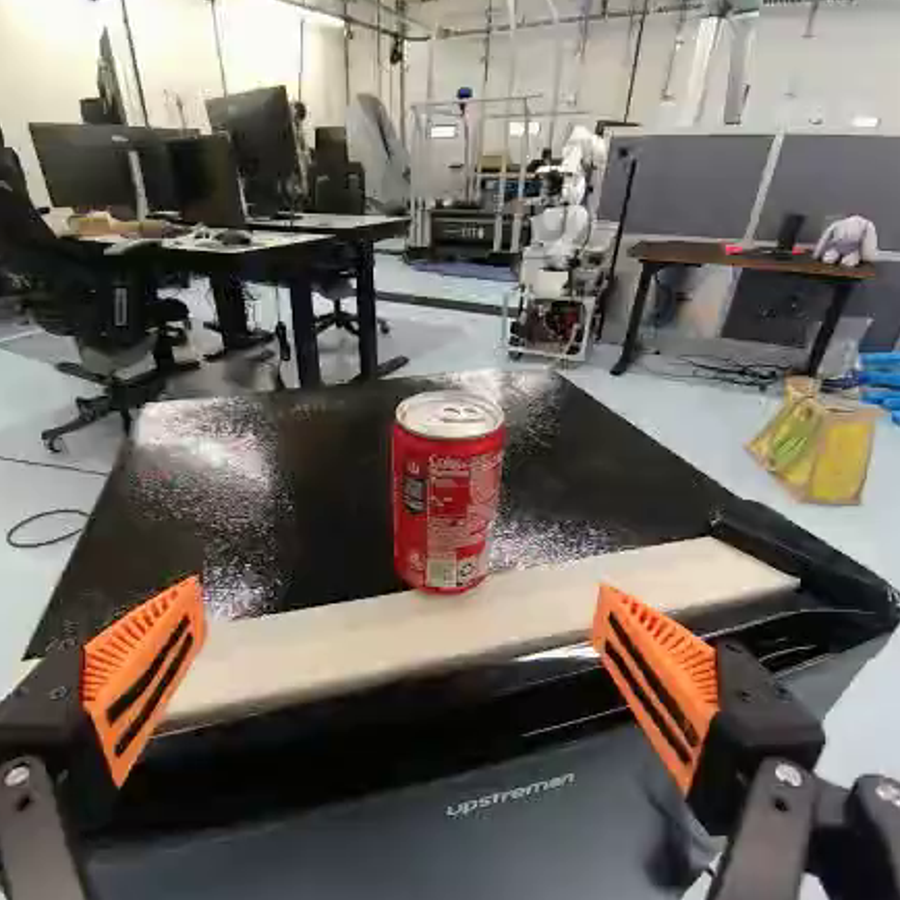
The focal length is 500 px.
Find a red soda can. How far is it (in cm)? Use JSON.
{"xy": [448, 434], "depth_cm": 22.9}
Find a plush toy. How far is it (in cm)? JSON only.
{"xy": [849, 243], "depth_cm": 222.9}
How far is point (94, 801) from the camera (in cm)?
11.8
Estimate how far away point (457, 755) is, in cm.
23.5
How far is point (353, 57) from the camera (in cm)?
639.9
